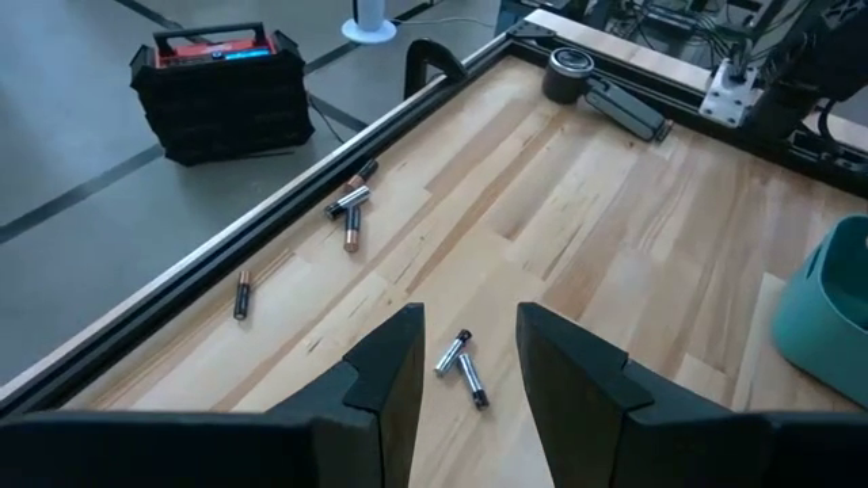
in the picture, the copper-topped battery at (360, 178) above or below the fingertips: above
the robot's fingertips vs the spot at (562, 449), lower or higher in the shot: higher
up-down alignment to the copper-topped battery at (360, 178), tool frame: down: 34 millimetres
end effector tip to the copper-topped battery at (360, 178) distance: 376 millimetres
